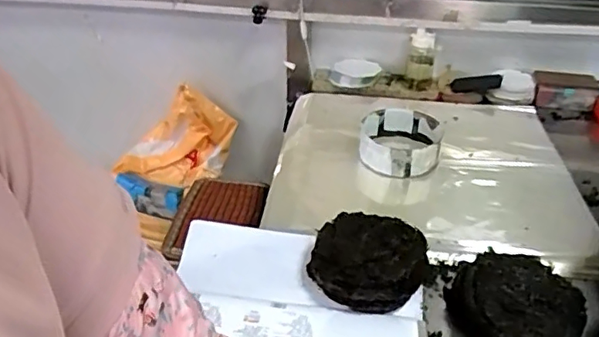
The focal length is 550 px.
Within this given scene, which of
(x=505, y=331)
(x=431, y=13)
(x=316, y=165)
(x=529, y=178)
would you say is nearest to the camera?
(x=505, y=331)

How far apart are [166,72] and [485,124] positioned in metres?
1.090

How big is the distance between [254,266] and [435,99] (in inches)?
35.21

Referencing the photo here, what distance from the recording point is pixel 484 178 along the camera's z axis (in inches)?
54.10

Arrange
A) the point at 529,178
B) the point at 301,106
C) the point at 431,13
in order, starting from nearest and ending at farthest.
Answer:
the point at 529,178, the point at 431,13, the point at 301,106

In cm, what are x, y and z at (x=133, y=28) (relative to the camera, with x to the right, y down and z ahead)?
(-57.3, -48.5, 190.6)

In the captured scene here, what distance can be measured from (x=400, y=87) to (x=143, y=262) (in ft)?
5.025

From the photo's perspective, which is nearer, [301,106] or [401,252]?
[401,252]

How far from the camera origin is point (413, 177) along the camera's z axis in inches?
53.76

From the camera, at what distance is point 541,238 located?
1211mm

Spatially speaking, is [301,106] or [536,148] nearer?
[536,148]

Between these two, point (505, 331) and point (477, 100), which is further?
point (477, 100)

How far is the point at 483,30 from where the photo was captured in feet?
5.422

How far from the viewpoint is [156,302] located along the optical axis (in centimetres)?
32.0

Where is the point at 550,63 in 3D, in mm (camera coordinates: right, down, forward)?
(764, -318, 1675)

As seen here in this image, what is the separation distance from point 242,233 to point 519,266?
0.556 meters

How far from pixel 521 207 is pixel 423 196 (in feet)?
0.737

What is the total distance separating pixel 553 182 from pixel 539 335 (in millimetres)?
492

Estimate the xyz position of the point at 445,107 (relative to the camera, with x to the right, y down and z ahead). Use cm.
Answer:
(44.7, -18.8, 168.3)

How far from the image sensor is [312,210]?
1480 mm

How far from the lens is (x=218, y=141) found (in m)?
1.998

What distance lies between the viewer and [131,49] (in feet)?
6.323

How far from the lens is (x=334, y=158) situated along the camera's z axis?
57.78 inches
